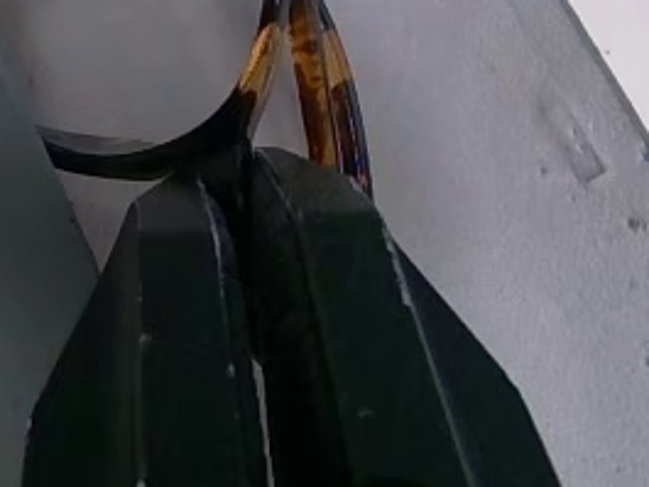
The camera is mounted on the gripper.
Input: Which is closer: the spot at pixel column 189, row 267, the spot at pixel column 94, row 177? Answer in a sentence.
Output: Between the spot at pixel column 189, row 267 and the spot at pixel column 94, row 177, the one closer to the camera is the spot at pixel column 189, row 267.
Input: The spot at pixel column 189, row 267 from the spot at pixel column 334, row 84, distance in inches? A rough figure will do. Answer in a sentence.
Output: distance from the spot at pixel column 189, row 267 to the spot at pixel column 334, row 84 is roughly 2 inches
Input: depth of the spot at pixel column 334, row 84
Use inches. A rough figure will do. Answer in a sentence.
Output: The camera is separated from the spot at pixel column 334, row 84 by 5 inches.
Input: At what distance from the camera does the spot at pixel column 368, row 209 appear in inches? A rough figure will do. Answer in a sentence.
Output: Relative to the camera, the spot at pixel column 368, row 209 sits at a depth of 3 inches.
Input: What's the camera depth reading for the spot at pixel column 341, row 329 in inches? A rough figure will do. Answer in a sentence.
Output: The spot at pixel column 341, row 329 sits 3 inches from the camera.
